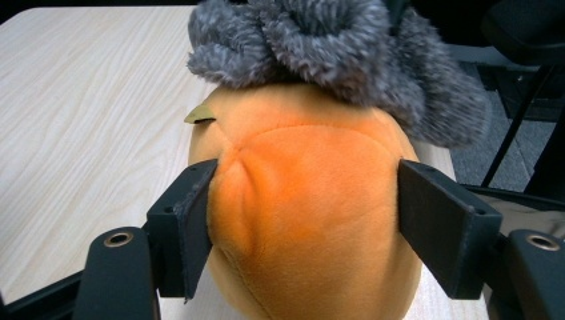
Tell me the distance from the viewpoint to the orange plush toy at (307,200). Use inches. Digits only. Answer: 3.2
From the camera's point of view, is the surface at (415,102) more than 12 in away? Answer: nope
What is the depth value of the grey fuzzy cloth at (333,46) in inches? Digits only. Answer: 4.0
